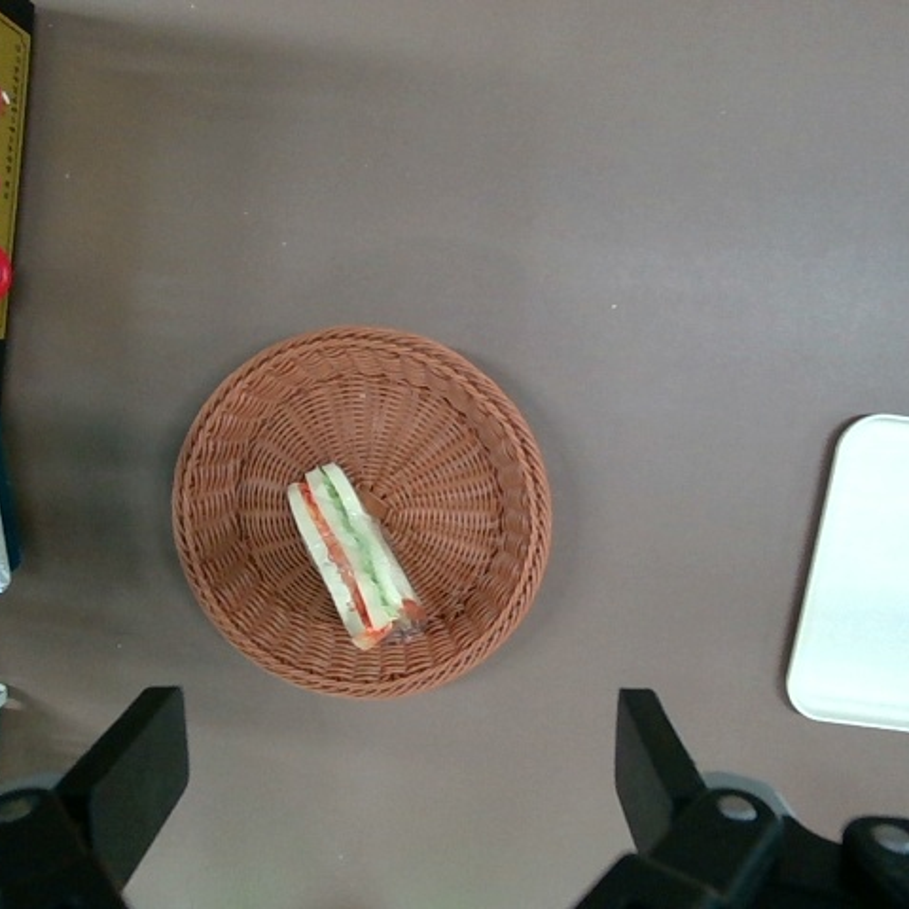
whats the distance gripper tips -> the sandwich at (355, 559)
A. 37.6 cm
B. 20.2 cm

A.

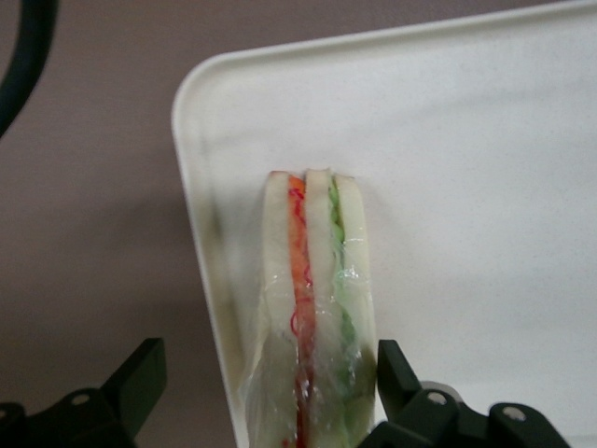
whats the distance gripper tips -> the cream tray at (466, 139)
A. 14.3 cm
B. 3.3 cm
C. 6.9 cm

A.

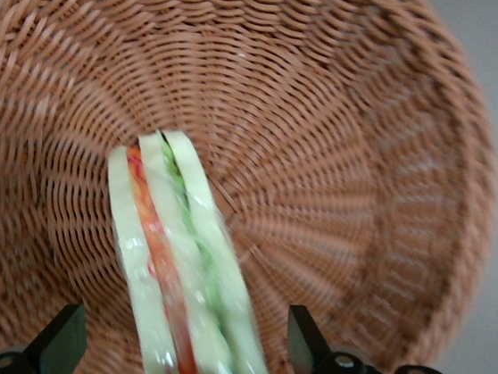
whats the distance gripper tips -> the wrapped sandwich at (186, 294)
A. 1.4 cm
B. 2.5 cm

B.

